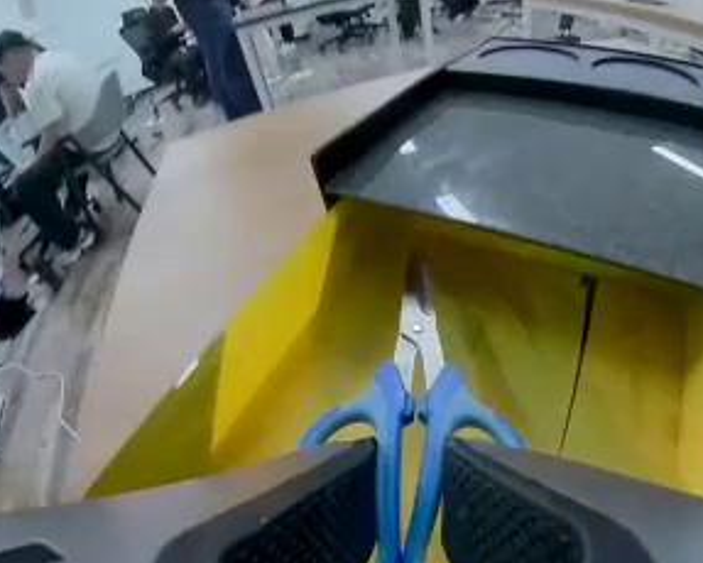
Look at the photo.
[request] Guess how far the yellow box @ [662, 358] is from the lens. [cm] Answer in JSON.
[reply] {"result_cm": 14}
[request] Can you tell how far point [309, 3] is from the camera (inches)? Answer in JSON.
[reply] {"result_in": 69}
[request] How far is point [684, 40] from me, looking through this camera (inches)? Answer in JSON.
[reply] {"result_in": 24}
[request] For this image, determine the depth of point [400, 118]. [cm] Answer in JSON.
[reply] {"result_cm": 22}
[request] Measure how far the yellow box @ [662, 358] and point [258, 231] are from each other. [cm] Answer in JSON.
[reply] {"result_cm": 27}
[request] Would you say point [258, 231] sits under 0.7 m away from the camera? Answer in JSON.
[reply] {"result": true}
